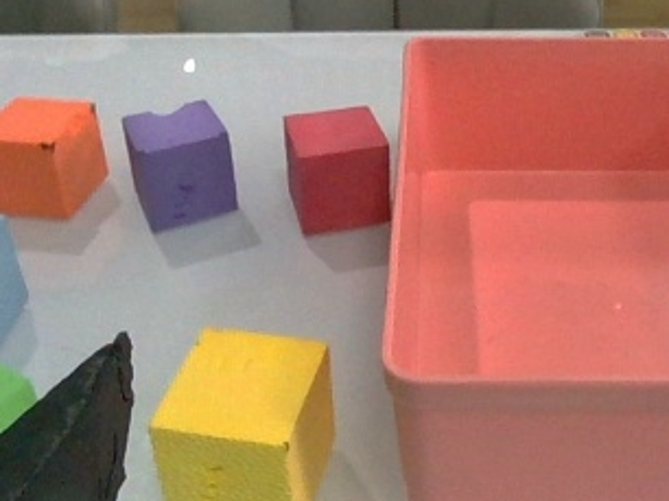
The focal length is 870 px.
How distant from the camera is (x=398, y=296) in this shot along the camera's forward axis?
1.260ft

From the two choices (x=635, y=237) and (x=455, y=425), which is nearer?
(x=455, y=425)

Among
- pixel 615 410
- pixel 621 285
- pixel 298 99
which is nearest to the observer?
pixel 615 410

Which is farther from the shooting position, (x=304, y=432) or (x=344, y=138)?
(x=344, y=138)

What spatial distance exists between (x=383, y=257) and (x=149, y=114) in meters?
0.19

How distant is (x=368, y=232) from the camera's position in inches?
22.84

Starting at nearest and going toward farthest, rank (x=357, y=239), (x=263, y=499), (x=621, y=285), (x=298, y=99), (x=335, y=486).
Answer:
(x=263, y=499), (x=335, y=486), (x=621, y=285), (x=357, y=239), (x=298, y=99)

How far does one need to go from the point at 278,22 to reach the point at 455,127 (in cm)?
46.0

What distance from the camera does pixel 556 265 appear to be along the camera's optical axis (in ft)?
1.76

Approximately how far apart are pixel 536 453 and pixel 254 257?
0.27 meters

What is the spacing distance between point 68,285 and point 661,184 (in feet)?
1.32

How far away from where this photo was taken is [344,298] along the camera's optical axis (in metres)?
0.53

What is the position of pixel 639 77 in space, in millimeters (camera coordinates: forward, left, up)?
(578, -210, 118)

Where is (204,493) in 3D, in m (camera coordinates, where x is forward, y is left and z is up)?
(0.382, 0.054, -0.101)

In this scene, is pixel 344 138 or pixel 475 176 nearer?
pixel 344 138

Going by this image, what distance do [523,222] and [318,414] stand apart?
9.53 inches

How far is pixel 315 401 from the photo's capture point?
39.1cm

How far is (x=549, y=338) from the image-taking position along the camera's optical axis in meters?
0.49

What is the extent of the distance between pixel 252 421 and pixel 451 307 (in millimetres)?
186

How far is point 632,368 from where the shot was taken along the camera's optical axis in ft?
1.52

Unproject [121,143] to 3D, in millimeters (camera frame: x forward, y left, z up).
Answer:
(695, 168, 86)

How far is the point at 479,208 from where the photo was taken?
1.945 ft

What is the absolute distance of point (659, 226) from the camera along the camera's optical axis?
0.56m
